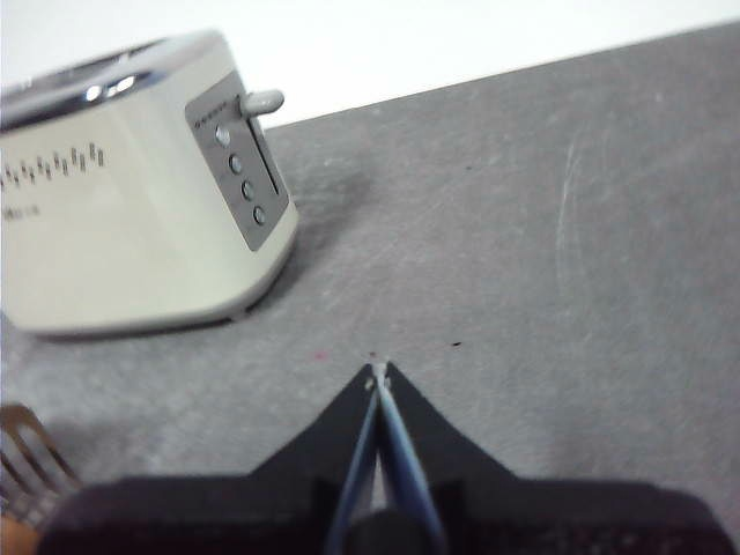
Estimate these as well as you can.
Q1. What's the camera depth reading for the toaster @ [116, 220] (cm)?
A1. 33.3 cm.

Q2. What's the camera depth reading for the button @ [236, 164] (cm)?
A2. 36.4 cm.

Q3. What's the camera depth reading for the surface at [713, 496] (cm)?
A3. 20.1 cm.

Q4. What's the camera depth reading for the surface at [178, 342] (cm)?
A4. 39.1 cm.

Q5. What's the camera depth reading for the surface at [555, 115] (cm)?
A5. 53.8 cm.

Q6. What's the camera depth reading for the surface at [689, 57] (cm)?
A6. 56.5 cm.

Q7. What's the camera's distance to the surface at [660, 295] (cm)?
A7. 29.4 cm.

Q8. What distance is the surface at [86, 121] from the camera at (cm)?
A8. 29.6 cm.

